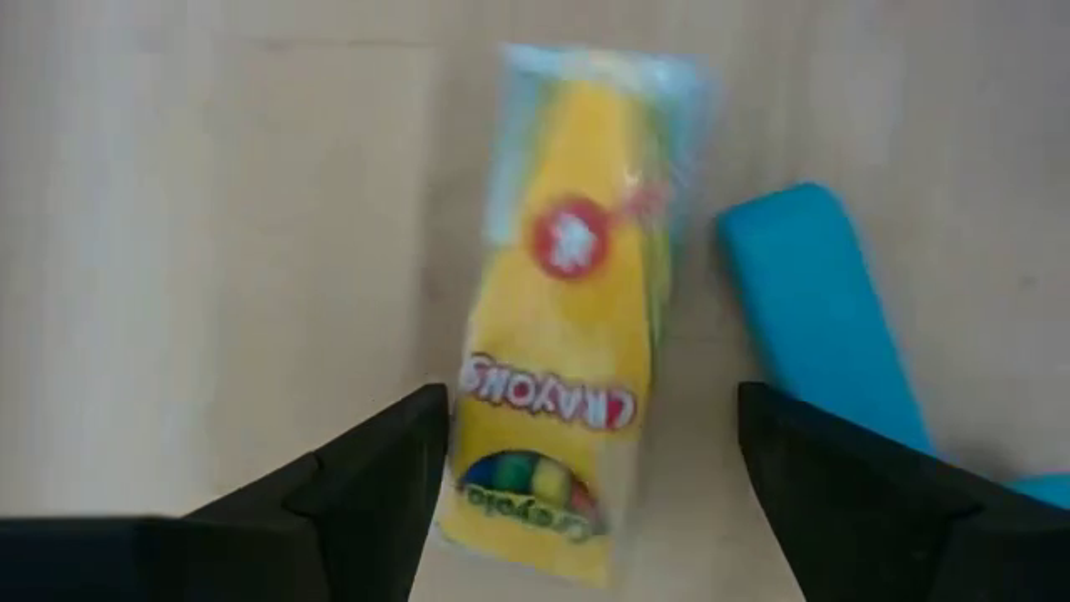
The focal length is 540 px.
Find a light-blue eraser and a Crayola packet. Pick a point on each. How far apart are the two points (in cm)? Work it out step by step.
Light-blue eraser: pixel (786, 234), depth ≈ 9.0 cm
Crayola packet: pixel (604, 109), depth ≈ 9.0 cm
Difference across the image ≈ 3.7 cm
Depth difference = 9.0 - 9.0 = 0.0 cm
Total distance = √(difference across the image² + depth difference²) = √(3.7² + 0.0²) = 3.7 cm
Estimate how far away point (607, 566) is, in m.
0.10
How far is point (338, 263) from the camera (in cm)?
11.1
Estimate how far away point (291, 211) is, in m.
0.11
